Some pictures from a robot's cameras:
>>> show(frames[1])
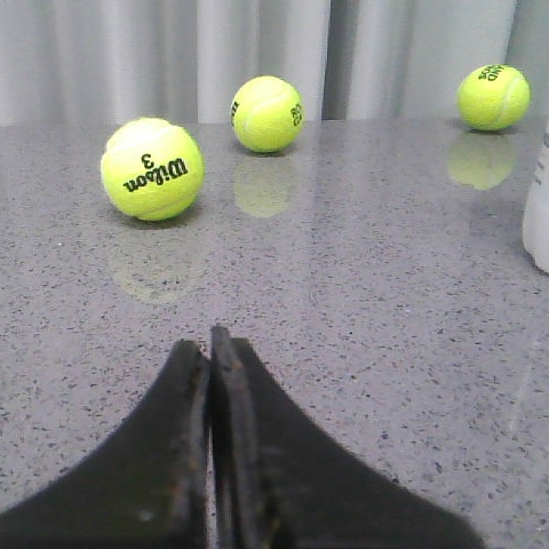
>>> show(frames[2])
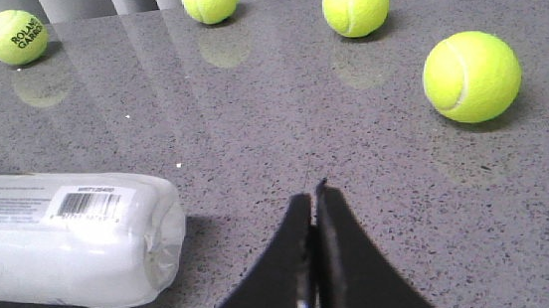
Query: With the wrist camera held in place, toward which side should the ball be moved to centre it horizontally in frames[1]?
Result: right
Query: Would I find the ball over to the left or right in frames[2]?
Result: right
